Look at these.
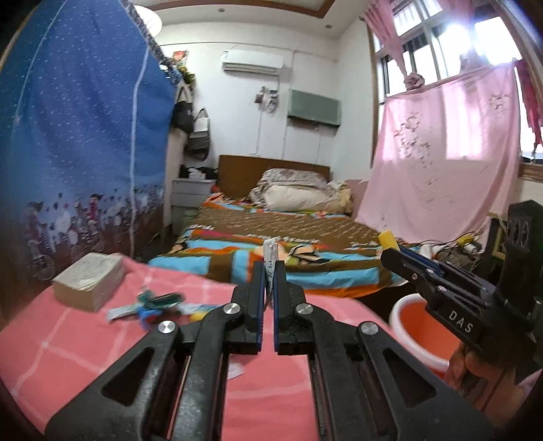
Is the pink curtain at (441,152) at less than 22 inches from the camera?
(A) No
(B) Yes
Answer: (A) No
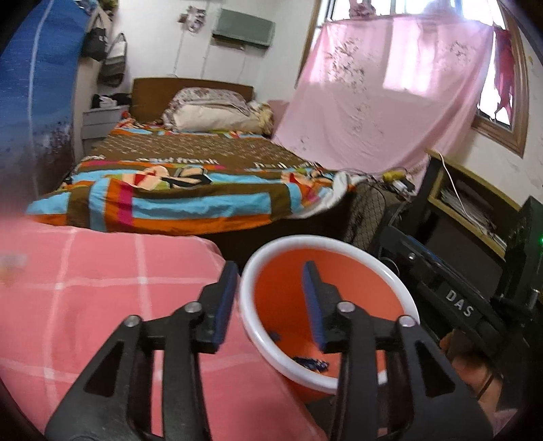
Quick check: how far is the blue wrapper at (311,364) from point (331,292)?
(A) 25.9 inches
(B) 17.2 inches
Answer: (B) 17.2 inches
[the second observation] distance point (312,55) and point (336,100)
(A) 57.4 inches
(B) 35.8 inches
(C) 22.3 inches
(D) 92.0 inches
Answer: (C) 22.3 inches
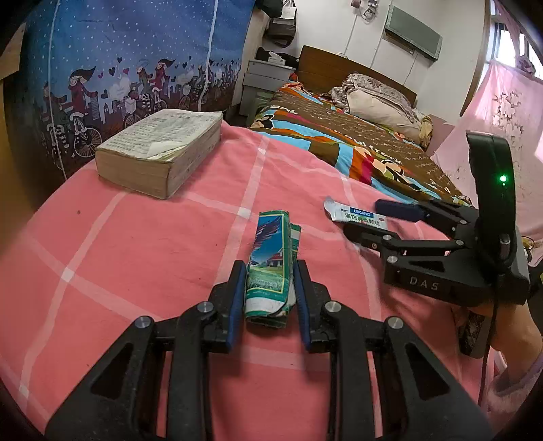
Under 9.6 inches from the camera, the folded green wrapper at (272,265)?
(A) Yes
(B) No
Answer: (A) Yes
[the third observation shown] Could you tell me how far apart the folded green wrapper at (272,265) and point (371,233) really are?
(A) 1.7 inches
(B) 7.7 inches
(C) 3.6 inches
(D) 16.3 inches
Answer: (C) 3.6 inches
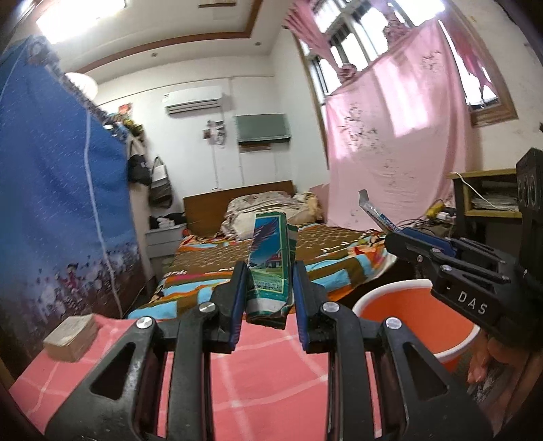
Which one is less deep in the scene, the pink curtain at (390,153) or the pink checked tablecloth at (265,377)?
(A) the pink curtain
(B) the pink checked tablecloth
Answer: (B) the pink checked tablecloth
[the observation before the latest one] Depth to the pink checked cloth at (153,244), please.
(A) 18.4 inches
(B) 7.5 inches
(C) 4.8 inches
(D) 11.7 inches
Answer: (C) 4.8 inches
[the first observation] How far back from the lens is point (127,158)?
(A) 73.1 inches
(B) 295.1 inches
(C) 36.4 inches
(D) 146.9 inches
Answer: (C) 36.4 inches
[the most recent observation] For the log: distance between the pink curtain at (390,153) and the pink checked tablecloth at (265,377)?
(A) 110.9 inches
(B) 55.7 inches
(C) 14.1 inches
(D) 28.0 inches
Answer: (B) 55.7 inches
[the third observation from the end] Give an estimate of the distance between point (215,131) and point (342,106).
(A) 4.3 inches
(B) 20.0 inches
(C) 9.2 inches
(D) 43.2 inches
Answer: (D) 43.2 inches
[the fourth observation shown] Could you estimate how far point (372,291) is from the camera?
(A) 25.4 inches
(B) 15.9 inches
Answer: (B) 15.9 inches
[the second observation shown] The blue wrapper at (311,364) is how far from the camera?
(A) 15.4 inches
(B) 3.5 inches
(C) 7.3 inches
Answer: (A) 15.4 inches
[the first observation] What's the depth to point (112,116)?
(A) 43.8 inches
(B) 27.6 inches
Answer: (B) 27.6 inches
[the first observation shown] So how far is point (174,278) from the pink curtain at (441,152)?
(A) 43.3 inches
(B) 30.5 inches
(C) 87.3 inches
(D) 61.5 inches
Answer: (D) 61.5 inches
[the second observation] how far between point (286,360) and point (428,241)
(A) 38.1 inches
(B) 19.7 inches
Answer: (A) 38.1 inches
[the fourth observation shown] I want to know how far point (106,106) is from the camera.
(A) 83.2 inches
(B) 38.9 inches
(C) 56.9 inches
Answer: (A) 83.2 inches
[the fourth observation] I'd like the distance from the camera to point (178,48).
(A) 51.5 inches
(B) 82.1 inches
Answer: (B) 82.1 inches
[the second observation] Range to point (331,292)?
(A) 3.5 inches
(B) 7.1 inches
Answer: (A) 3.5 inches
